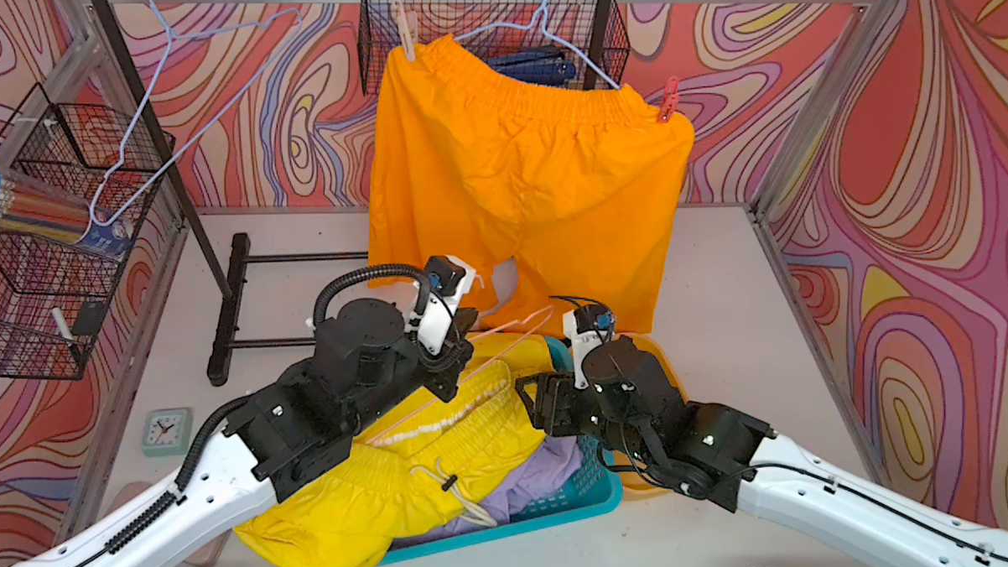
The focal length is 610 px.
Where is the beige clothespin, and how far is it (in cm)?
(409, 26), 76.3 cm
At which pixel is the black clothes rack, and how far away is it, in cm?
(233, 345), 102.2 cm
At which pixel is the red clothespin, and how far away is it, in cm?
(672, 96), 64.8 cm
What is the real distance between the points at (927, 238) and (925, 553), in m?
0.562
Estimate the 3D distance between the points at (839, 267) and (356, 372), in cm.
91.1
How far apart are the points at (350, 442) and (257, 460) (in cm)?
7.7
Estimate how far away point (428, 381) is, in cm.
59.9
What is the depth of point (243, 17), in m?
0.962
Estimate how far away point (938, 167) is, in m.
0.822
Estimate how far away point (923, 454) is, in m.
0.862
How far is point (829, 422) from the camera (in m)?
0.951
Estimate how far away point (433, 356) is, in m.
0.598
